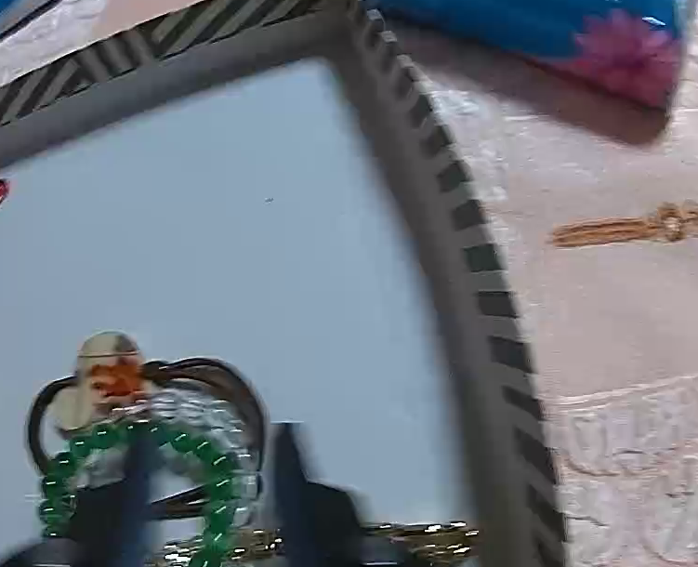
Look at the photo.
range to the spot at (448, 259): 16.0 cm
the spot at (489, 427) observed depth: 13.9 cm
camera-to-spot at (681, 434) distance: 13.9 cm
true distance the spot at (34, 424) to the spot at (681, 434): 20.0 cm
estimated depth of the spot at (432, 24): 21.4 cm
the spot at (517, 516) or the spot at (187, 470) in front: the spot at (517, 516)
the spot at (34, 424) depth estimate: 16.4 cm
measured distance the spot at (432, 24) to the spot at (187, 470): 18.7 cm
